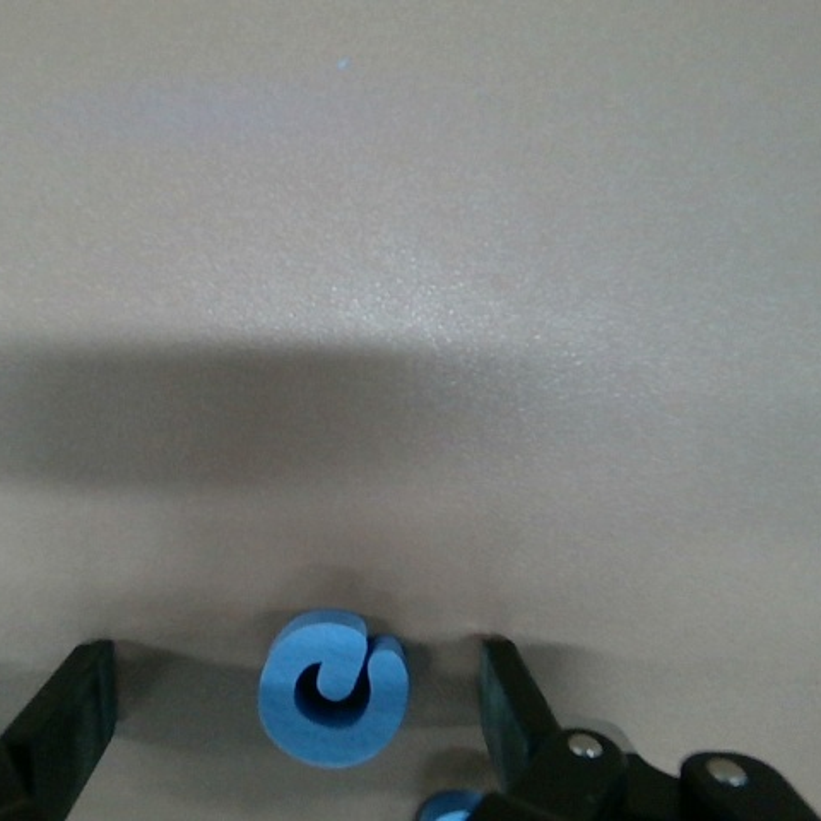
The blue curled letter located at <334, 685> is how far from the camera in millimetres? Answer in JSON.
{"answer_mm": 138}

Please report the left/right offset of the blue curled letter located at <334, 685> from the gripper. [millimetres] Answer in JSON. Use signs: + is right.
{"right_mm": 9}

